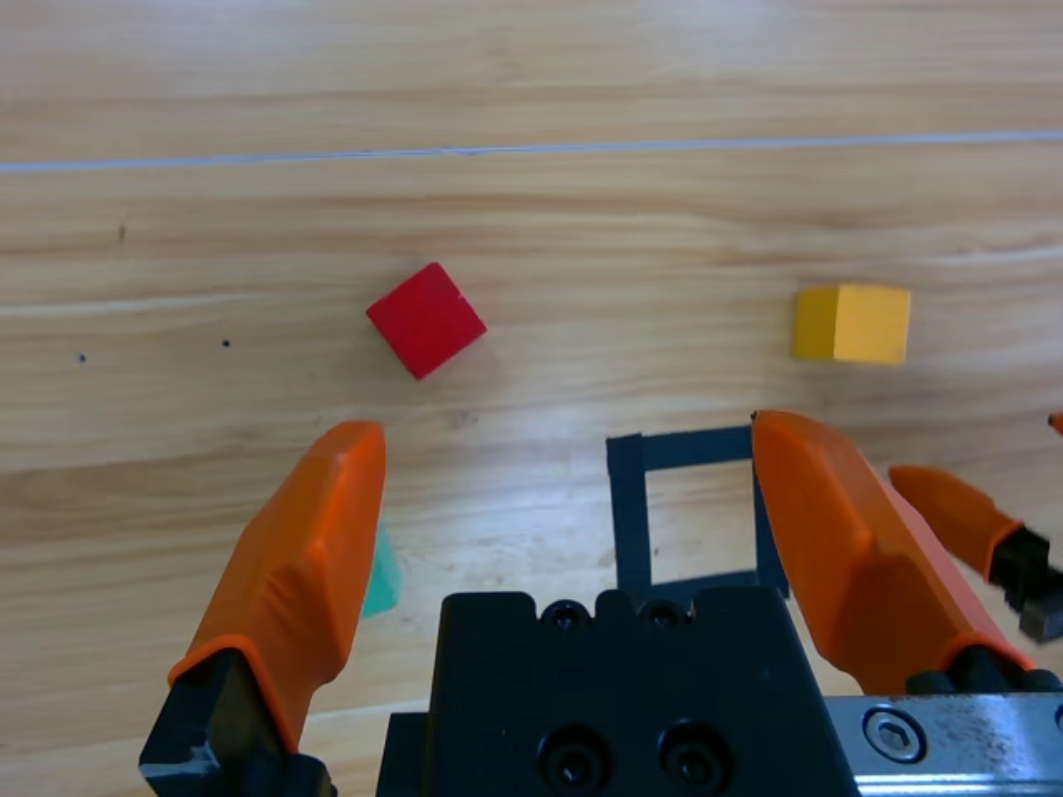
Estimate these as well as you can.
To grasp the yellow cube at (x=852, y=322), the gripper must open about 0.039 m.
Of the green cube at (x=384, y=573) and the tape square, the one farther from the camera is the tape square.
